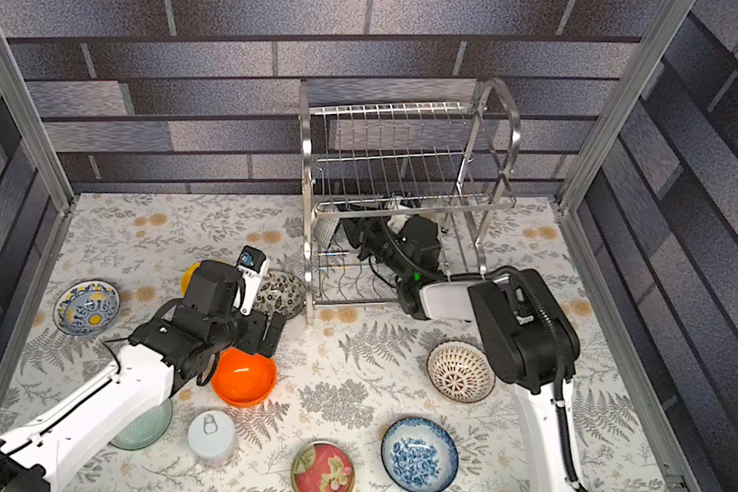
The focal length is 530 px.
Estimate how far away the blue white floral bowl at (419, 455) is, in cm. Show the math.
Endpoints: (403, 489), (435, 421)
True size ≈ 11.6 cm
Size in pixels = sqrt((435 - 403)^2 + (489 - 421)^2) = 75 px
Depth = focal length * true size / size in pixels = 530 * 11.6 / 75 = 82.0 cm
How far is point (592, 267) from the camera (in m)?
1.172
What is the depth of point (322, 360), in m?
0.975
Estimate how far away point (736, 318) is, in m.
0.798
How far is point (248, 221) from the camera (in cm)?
119.7
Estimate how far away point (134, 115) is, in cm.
110.1
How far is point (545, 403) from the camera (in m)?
0.631
